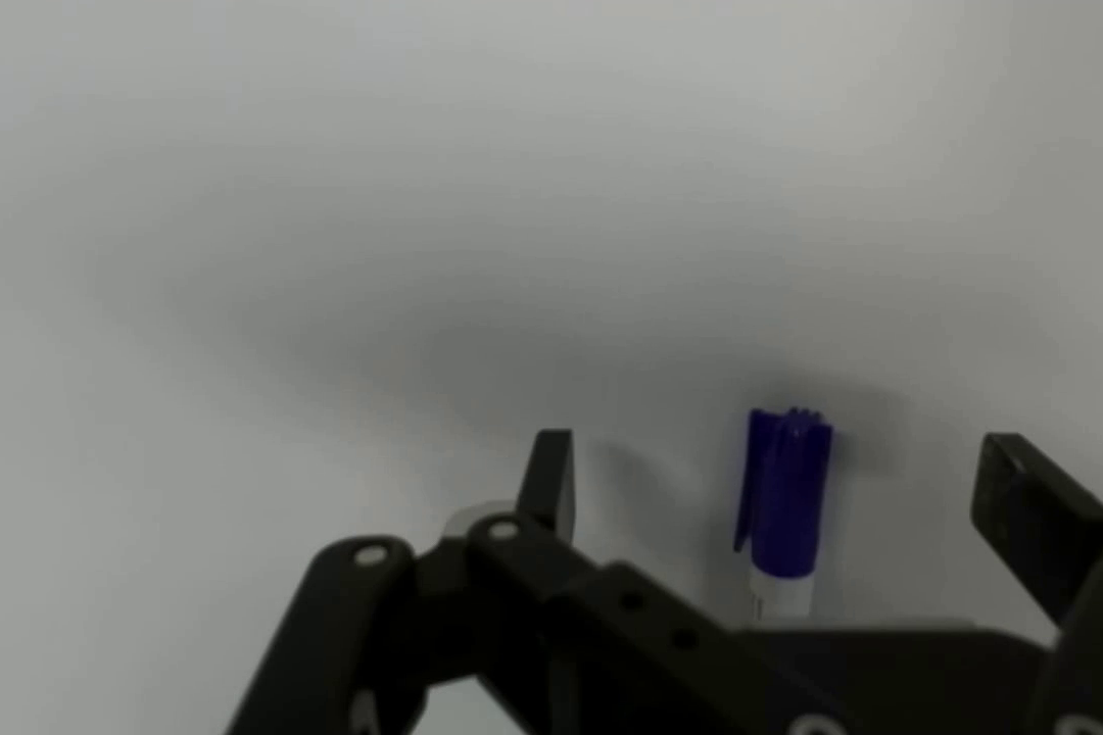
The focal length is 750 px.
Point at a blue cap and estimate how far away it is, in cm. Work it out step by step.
Pixel: (790, 437)
Endpoints: (772, 575), (793, 409)
Apparent size = √((793 - 772)² + (575 - 409)²) = 167 px
Real size ≈ 3.9 cm
Distance from the camera = focal length · real size / apparent size = 750 · 3.9 / 167 = 17.5 cm
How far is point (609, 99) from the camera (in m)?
0.156
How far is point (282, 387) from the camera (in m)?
0.183
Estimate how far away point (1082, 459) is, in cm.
17.2
